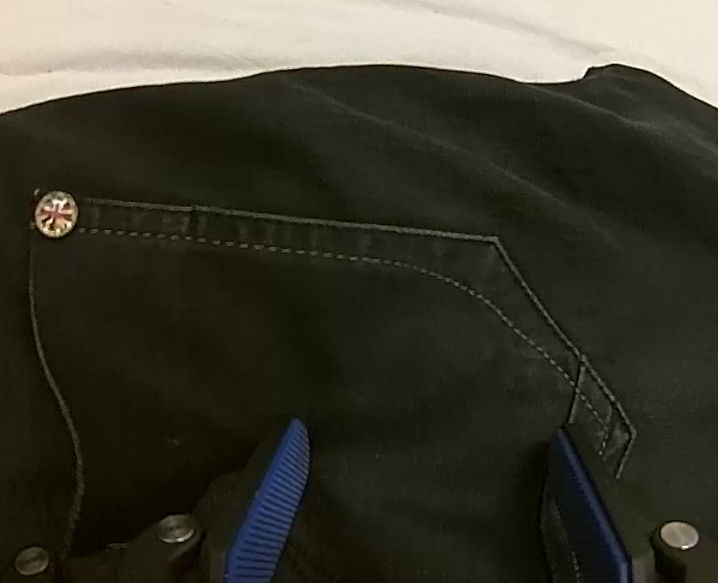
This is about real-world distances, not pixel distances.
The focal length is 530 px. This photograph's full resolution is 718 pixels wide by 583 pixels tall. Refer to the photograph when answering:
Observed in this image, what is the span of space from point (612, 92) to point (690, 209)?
0.059m

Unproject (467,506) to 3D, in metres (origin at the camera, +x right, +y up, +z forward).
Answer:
(0.024, -0.049, 0.111)

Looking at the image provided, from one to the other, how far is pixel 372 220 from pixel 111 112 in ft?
0.260

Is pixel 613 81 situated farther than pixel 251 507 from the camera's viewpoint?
Yes

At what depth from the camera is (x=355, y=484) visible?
0.361ft

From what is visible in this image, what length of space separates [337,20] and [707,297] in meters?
0.152

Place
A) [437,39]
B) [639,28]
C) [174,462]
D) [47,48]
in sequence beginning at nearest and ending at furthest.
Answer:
[174,462] < [47,48] < [437,39] < [639,28]

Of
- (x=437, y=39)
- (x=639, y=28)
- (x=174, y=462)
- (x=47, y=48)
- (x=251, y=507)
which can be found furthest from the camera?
(x=639, y=28)

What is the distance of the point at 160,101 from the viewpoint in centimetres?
13.2

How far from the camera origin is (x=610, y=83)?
0.181 metres

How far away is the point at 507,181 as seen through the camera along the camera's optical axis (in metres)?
0.143

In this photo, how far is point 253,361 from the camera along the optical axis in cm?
11.6

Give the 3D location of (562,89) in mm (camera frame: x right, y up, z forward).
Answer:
(73, 75, 173)

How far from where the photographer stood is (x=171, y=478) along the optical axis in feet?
0.337

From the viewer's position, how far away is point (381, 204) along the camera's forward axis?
13.3 cm

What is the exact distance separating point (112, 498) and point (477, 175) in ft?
0.404

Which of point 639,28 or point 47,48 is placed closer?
point 47,48

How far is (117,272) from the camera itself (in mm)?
115

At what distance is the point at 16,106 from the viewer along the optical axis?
0.125 meters

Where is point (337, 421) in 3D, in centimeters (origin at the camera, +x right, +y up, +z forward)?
(-0.5, -2.9, 11.5)

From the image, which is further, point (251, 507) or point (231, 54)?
point (231, 54)

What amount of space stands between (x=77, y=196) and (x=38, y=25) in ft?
0.232

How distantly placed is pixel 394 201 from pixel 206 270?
0.165 feet
